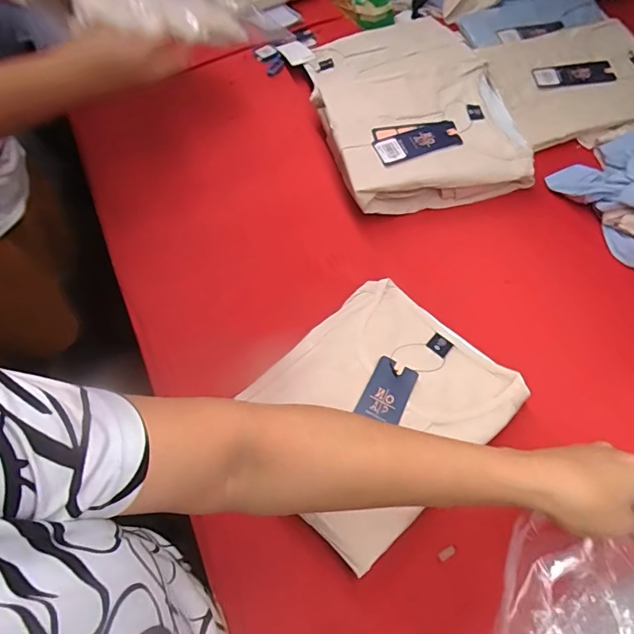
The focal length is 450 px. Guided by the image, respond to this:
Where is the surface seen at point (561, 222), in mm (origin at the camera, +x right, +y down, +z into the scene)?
(330, -127, 613)

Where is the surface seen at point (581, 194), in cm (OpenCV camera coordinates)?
(35.4, -16.4, 60.7)

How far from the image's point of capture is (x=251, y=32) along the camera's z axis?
83.6 cm

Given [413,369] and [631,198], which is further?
[631,198]

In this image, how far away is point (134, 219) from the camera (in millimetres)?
752

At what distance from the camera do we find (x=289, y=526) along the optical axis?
0.431 m

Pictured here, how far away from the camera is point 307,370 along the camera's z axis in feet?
1.656

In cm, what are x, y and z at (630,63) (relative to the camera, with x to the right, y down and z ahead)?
(49.9, -40.3, 72.4)

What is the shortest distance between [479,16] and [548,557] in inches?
35.59

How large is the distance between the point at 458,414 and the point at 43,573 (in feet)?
1.258

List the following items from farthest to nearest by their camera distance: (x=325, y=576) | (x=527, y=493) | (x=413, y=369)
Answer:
(x=413, y=369) > (x=325, y=576) > (x=527, y=493)

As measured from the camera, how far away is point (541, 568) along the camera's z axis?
35.0 cm

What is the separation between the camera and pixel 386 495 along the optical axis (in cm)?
31.3

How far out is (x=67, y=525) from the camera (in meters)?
0.225

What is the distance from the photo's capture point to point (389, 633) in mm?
404

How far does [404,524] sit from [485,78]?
0.652 m

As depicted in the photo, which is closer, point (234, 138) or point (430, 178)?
point (430, 178)

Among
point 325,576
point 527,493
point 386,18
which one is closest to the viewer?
point 527,493

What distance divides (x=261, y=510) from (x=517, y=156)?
566 millimetres

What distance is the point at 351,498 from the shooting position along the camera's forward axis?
0.312 metres

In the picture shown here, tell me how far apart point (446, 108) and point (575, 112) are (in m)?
0.218

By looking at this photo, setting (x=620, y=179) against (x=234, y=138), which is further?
(x=234, y=138)

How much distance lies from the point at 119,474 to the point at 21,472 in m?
0.047
